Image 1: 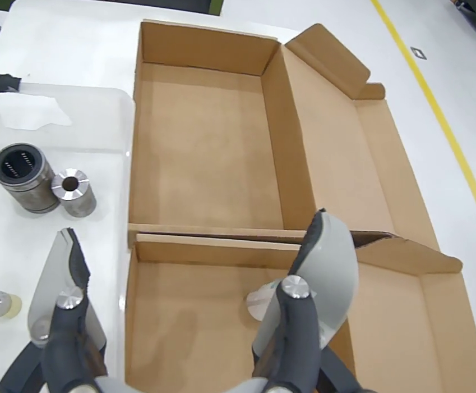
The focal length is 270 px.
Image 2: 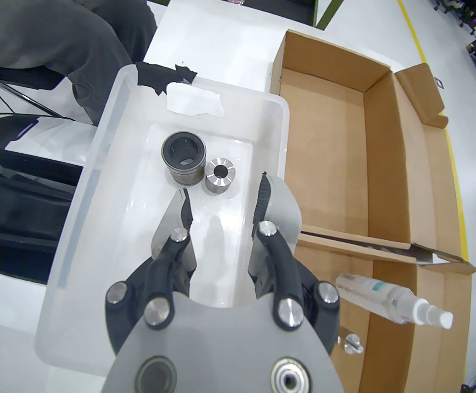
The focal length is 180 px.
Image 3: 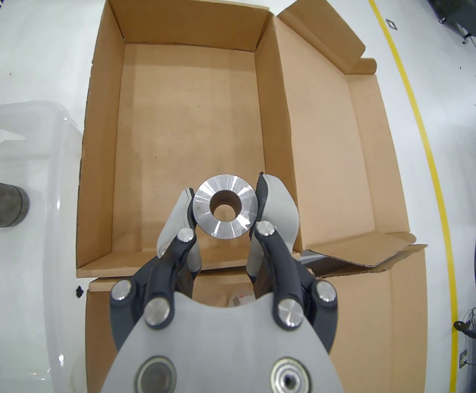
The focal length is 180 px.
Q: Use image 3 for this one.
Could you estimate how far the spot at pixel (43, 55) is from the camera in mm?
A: 237 mm
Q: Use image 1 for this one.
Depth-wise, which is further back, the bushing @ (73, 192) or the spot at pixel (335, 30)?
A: The spot at pixel (335, 30)
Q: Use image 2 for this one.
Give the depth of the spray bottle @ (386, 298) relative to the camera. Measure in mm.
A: 181 mm
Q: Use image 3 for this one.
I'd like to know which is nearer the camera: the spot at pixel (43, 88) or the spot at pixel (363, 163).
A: The spot at pixel (43, 88)
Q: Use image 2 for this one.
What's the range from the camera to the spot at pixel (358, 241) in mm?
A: 217 mm
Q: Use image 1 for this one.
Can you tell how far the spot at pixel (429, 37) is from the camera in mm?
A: 2319 mm
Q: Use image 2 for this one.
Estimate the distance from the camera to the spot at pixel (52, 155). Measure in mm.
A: 458 mm
